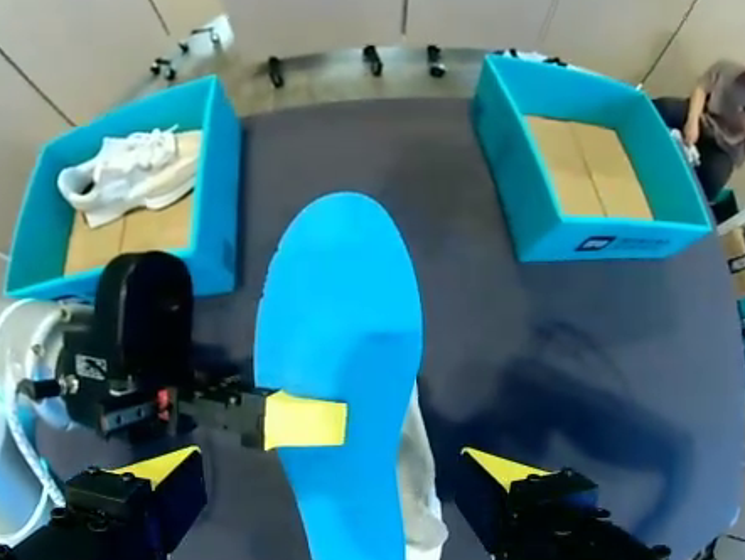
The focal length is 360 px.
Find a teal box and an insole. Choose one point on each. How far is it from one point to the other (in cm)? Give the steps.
Teal box: pixel (516, 88), depth ~ 44.0 cm
Insole: pixel (339, 302), depth ~ 18.4 cm
Difference across the image ~ 49.5 cm
Depth difference = 44.0 - 18.4 = 25.6 cm
Straight-line distance = sqrt(difference across the image**2 + depth difference**2) = sqrt(49.5**2 + 25.6**2) = 55.7 cm
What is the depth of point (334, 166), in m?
0.52
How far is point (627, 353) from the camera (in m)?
0.42
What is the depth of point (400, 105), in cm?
53.1
